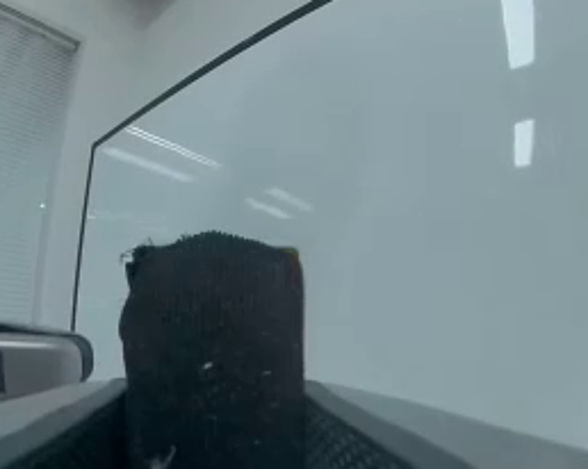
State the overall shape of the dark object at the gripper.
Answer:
Roughly rectangular, with a slightly rounded top
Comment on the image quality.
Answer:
Soft and slightly blurry, with a cool tint
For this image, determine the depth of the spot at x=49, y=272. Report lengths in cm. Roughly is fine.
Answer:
105
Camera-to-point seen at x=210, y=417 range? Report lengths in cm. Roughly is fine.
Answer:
9
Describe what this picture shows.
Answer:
A dark, fabric-textured object sits between the gripper's fingers in front of a large whiteboard, with window blinds at the left.
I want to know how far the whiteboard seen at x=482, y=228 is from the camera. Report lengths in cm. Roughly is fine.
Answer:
35
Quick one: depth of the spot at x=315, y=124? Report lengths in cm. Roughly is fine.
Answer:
48
